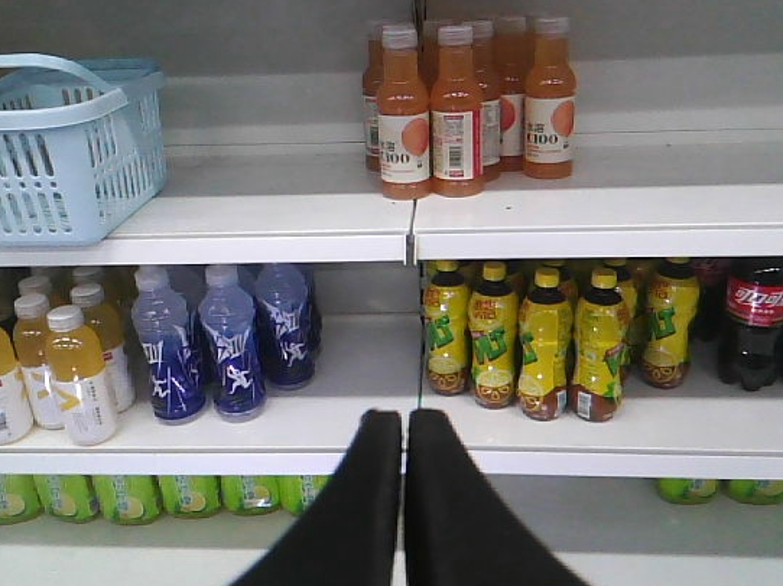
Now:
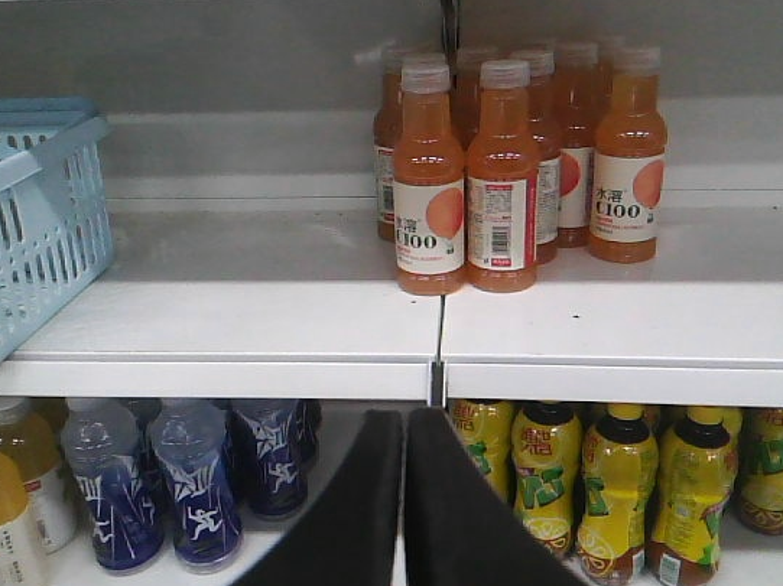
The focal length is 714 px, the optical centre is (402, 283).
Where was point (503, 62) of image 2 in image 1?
[454, 27]
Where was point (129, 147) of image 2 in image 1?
[169, 105]
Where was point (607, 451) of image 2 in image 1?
[535, 312]
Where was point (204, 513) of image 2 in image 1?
[239, 372]
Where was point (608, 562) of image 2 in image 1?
[539, 398]
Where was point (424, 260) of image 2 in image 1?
[400, 172]
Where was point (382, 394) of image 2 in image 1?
[371, 258]
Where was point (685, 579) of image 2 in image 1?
[595, 410]
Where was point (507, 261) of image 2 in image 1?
[461, 173]
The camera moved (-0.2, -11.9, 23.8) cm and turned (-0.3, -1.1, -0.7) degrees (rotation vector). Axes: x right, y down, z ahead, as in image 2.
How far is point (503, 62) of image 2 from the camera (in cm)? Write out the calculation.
Match in image 1: (454, 27)
Lens distortion: small
Without the rotation = (454, 27) rotated by (0.3, 1.1, 0.7) degrees = (471, 23)
Parallax in y = 23 - 62 = -39 px
Pixels from centre = 23 - 283 = -260 px
Depth = (focal length * move down - pixels from centre * move ahead) / parallax = (714 * (-11.9) - (-260) * 23.8) / (-39) = (-8496.6 - (-6188)) / (-39) = -2308.6 / (-39) = 59.2 cm
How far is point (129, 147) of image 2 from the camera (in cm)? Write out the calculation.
Match in image 1: (169, 105)
Lens distortion: small
Without the rotation = (169, 105) rotated by (0.3, 1.1, 0.7) degrees = (186, 99)
Parallax in x = 186 - 129 = 57 px
Pixels from centre = 186 - 402 = -216 px
Depth = (focal length * move right - pixels from centre * move ahead) / parallax = (714 * (-0.2) - (-216) * 23.8) / 57 = (-142.8 - (-5140.8)) / 57 = 4998 / 57 = 87.7 cm
